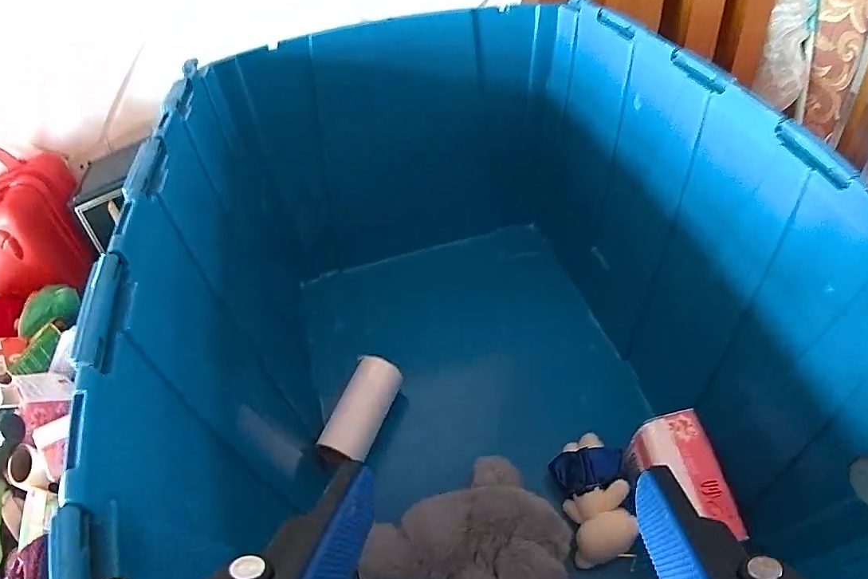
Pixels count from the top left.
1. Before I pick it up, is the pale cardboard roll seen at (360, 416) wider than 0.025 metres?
Yes
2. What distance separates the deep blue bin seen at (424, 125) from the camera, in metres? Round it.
About 0.48 metres
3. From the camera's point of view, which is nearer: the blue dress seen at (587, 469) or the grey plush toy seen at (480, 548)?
The grey plush toy
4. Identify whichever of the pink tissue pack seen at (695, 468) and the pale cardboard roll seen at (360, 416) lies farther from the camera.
The pale cardboard roll
